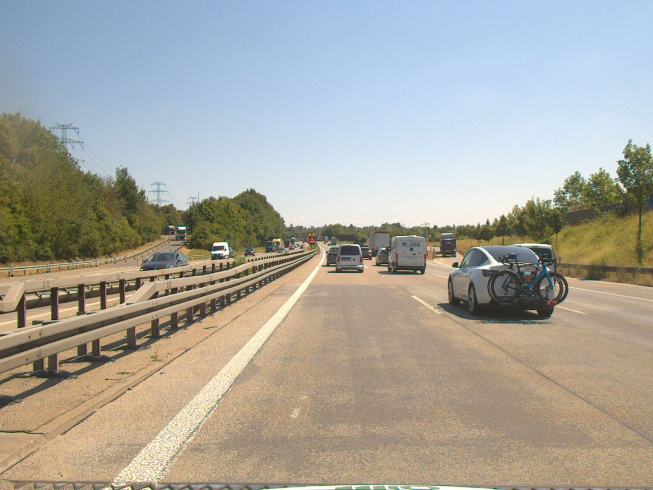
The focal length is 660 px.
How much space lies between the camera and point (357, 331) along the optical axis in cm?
1212

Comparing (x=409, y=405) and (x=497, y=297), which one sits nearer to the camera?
(x=409, y=405)

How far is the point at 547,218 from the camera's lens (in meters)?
60.1

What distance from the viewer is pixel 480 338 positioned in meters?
11.1

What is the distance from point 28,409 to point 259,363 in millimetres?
3296

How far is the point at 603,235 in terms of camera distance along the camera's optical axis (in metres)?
51.4

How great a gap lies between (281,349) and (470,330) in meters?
4.04

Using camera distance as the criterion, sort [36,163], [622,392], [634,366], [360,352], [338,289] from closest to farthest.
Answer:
[622,392] < [634,366] < [360,352] < [338,289] < [36,163]

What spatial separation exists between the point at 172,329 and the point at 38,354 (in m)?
6.33

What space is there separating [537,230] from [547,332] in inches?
2194

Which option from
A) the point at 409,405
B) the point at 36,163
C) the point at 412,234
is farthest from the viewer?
the point at 36,163

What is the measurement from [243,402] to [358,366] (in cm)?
225

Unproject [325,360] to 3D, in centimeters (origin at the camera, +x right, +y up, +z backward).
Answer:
(-2, -150, -899)

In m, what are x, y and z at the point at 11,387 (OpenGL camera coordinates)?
(-3.23, -1.39, -6.90)

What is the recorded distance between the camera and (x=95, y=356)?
877 cm

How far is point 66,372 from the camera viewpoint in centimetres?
748

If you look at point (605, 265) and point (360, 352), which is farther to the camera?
point (605, 265)

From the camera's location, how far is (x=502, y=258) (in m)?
14.4

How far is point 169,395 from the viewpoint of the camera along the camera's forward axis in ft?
22.8

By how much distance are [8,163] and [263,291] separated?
196 feet

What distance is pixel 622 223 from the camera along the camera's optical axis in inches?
2028

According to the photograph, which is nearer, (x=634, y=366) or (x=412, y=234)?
(x=634, y=366)

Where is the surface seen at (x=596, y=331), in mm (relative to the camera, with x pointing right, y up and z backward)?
(5033, -1537, -12085)
